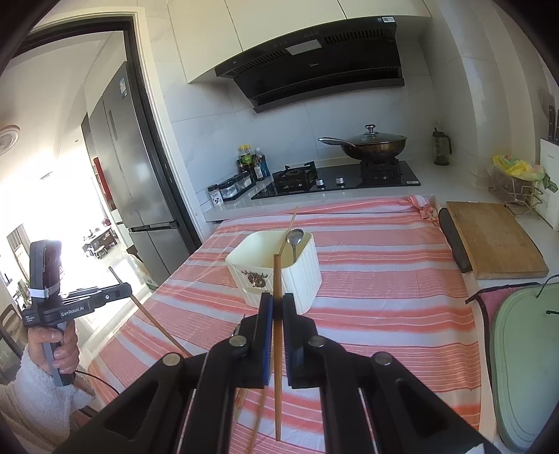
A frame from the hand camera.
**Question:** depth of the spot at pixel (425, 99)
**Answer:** 74.7 cm.

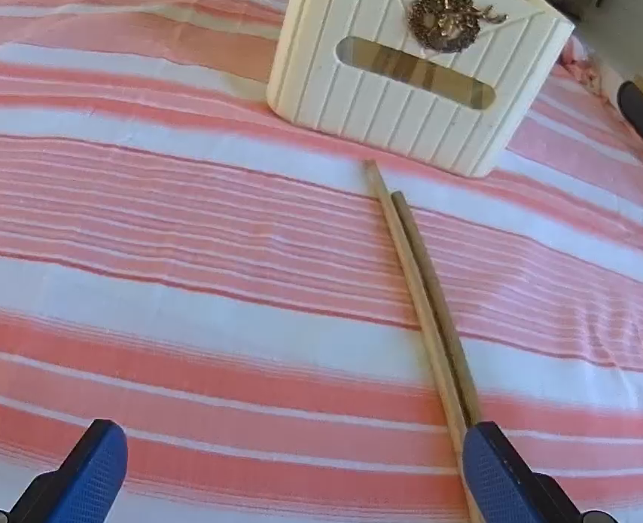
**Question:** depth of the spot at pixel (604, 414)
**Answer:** 19.5 cm.

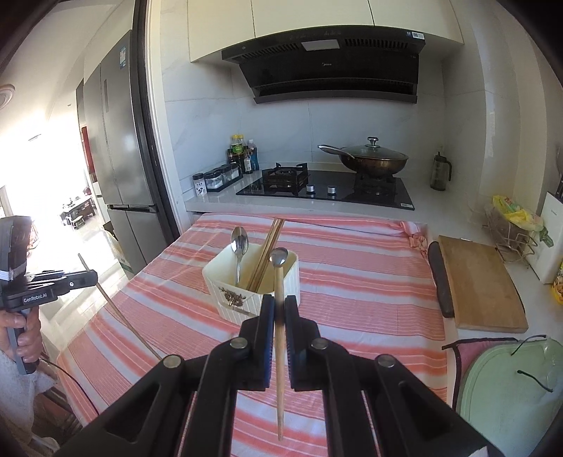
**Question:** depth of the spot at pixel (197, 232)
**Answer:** 79.4 cm.

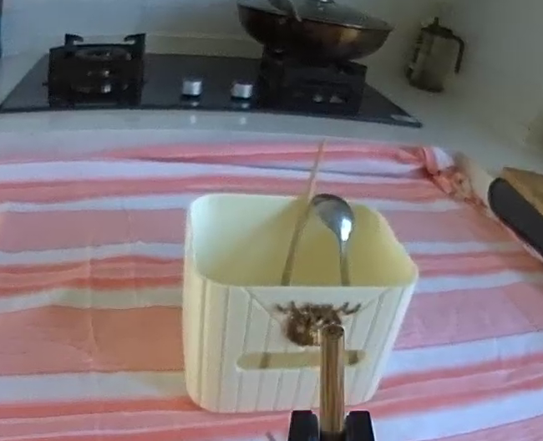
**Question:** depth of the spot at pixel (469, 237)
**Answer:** 68.1 cm.

